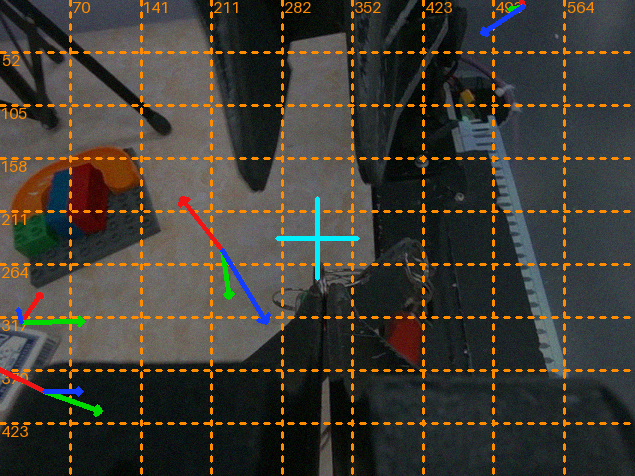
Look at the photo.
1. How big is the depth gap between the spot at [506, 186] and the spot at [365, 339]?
12 inches
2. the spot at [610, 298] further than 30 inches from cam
no
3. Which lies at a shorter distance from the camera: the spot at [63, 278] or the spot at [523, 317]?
the spot at [523, 317]
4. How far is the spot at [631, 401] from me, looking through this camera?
11 inches
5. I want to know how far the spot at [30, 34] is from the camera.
16 inches
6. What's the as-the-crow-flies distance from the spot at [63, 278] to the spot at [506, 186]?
17 inches
